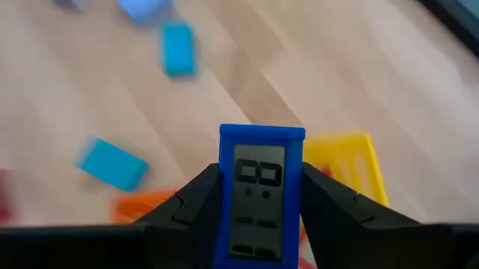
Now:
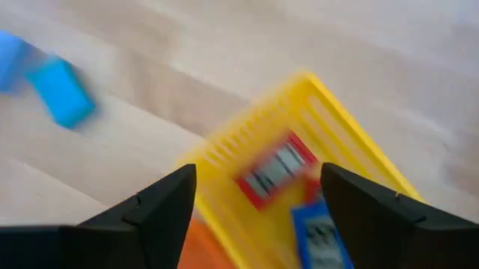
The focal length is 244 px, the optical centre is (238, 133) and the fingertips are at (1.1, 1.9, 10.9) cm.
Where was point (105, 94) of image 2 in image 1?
[204, 65]
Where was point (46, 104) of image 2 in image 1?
[163, 50]
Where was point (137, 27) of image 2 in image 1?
[253, 32]
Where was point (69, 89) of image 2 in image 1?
[185, 48]
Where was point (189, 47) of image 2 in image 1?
[281, 67]
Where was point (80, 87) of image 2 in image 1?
[192, 51]
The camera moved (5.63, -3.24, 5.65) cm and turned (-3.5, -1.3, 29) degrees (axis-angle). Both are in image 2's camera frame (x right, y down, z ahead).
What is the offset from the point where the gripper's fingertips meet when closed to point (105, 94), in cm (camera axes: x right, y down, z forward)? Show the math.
Match in image 1: (204, 65)
Lens distortion: small
Without the rotation = (204, 65) rotated by (3.5, 1.3, -29) degrees = (176, 74)
Disparity in x = 176 − 105 = 71 px
Pixels from centre = 176 − 238 = -62 px
Depth = (focal length × move right − pixels from centre × move ahead) ÷ disparity = (244 × 5.63 − (-62) × 5.65) ÷ 71 = (1373.72 − (-350.3)) ÷ 71 = 1724.02 ÷ 71 = 24.3 cm
Right of the camera = (x − centre x) × depth ÷ focal length = (105 − 238) × 24.3 ÷ 244 = -13.2 cm
Down from the camera = (y − centre y) × depth ÷ focal length = (94 − 133) × 24.3 ÷ 244 = -3.9 cm
Offset = (right, down, depth) − fingertips = (-13.2, -3.9, 24.3) − (1.1, 1.9, 10.9) = (-14.3, -5.8, 13.4) cm
Is that point where the fingertips would close? no
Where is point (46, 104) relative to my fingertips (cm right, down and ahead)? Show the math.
Match in image 1: (163, 50)
Lens distortion: small
Without the rotation = (163, 50) rotated by (3.5, 1.3, -29) degrees = (133, 81)
Disparity in x = 133 − 46 = 87 px
Pixels from centre = 133 − 238 = -105 px
Depth = (focal length × move right − pixels from centre × move ahead) ÷ disparity = (244 × 5.63 − (-105) × 5.65) ÷ 87 = (1373.72 − (-593.25)) ÷ 87 = 1966.97 ÷ 87 = 22.6 cm
Right of the camera ≈ -18.1 cm
Down from the camera ≈ -2.8 cm
Offset = (right, down, depth) − fingertips = (-18.1, -2.8, 22.6) − (1.1, 1.9, 10.9) = (-19.2, -4.7, 11.7) cm
Is that point where the fingertips would close? no
